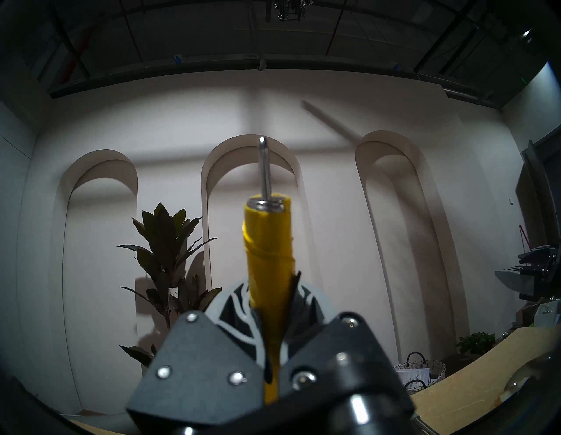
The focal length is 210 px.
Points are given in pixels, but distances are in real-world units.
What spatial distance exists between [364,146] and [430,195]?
0.80 m

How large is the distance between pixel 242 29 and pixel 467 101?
3722 millimetres

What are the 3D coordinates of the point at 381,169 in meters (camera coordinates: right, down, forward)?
(1.050, -0.460, 2.046)

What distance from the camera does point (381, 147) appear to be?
6.953 ft

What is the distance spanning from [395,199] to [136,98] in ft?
8.62

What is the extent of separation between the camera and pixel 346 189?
172.1 cm

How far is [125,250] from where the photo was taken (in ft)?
5.13

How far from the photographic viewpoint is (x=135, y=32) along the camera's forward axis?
2618 millimetres

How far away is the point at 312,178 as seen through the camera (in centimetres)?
171.7

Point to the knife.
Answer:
(269,259)

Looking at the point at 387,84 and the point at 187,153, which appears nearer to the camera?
the point at 187,153

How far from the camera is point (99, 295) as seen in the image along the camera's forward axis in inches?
56.81

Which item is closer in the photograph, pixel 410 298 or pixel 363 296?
pixel 363 296

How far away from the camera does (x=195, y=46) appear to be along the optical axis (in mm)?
3127

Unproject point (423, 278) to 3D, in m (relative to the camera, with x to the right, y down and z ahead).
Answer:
(1.333, 0.564, 1.775)

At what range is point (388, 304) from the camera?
1490 millimetres

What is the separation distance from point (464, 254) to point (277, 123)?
205.6cm

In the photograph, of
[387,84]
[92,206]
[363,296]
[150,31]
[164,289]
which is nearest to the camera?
[164,289]
